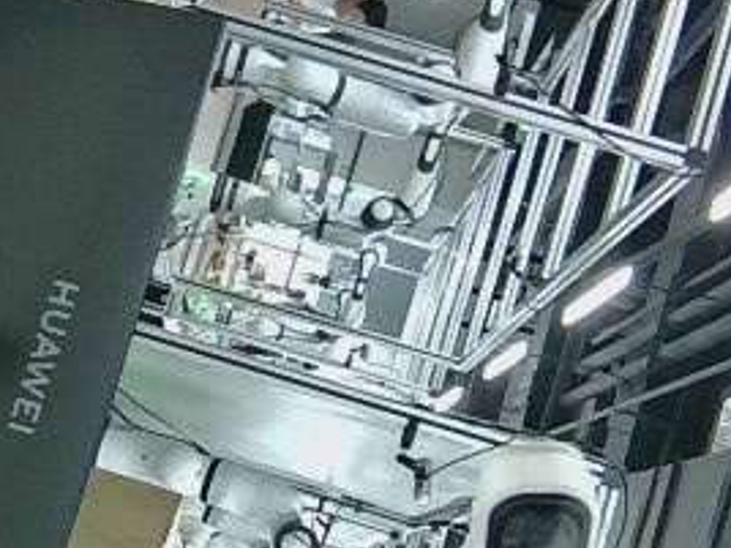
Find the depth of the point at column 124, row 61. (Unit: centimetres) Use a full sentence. The point at column 124, row 61 sits 89.4 cm from the camera.
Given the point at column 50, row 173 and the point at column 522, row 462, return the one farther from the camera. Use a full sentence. Of the pair the point at column 50, row 173 and the point at column 522, row 462, the one farther out is the point at column 50, row 173.
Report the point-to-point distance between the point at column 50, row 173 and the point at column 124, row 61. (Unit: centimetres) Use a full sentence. The segment joining the point at column 50, row 173 and the point at column 124, row 61 has a length of 9.5 cm.
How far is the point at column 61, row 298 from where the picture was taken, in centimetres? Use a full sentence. In camera coordinates, the point at column 61, row 298 has a depth of 83.9 cm.
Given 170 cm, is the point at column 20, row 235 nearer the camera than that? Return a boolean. True
